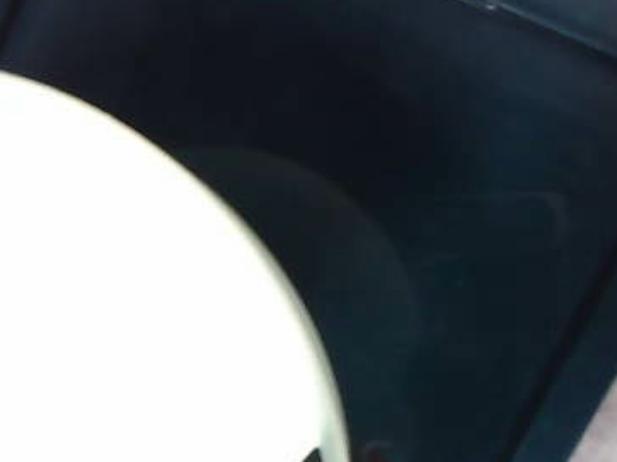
Input: So how far away from us is point 9,63 in this picture?
A: 121 mm
B: 264 mm
C: 179 mm
Output: C
Input: Not the pixel distance, the real one: how far is point 162,75 from point 121,9?
A: 72 mm
B: 149 mm
C: 17 mm
D: 35 mm
Output: C
Input: From where this photo was taken, how far away is point 312,249?
A: 236 mm
B: 164 mm
Output: B
Input: depth from camera for point 162,75
A: 274 mm
B: 439 mm
C: 171 mm
Output: C
Input: Say the depth of point 273,188.
A: 59 mm
B: 166 mm
C: 99 mm
Output: B
